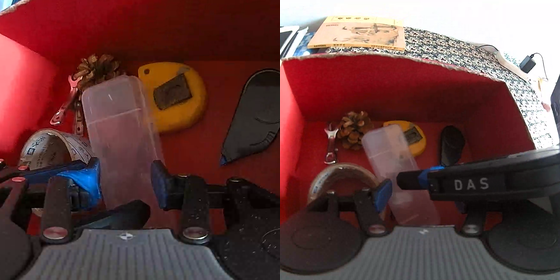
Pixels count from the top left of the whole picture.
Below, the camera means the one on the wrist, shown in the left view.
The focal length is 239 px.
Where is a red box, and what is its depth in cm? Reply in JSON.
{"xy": [191, 3], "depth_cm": 12.8}
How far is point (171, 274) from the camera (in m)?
0.042
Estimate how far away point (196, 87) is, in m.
0.181
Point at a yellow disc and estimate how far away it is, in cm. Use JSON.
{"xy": [175, 95], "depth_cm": 18.6}
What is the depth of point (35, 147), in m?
0.216
